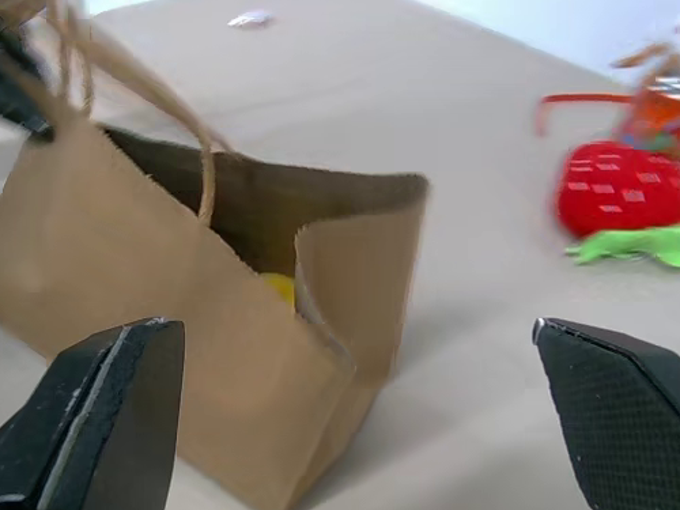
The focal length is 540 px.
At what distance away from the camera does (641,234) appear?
1.118 feet

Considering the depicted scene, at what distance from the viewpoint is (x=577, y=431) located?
0.09 m

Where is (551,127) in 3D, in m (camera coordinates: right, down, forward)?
(0.184, -0.111, 0.489)

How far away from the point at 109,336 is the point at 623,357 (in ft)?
0.24

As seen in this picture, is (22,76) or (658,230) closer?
(22,76)

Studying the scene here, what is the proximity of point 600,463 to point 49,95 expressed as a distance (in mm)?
247

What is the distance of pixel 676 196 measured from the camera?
1.159 feet

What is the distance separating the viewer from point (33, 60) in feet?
0.80

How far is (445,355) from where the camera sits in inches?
10.81

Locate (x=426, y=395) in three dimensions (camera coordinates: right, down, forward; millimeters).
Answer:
(41, 67, 256)

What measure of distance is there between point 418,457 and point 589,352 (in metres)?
0.16

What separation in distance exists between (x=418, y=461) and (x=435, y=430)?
0.02 meters

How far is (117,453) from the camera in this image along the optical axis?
0.201 feet

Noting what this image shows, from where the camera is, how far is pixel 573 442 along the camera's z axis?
0.09 metres

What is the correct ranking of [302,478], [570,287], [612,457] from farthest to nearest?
1. [570,287]
2. [302,478]
3. [612,457]

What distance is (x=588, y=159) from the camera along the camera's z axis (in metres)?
0.36

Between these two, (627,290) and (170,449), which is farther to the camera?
(627,290)

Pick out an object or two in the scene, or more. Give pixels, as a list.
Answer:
- yellow toy (276, 287)
- paper bag (214, 309)
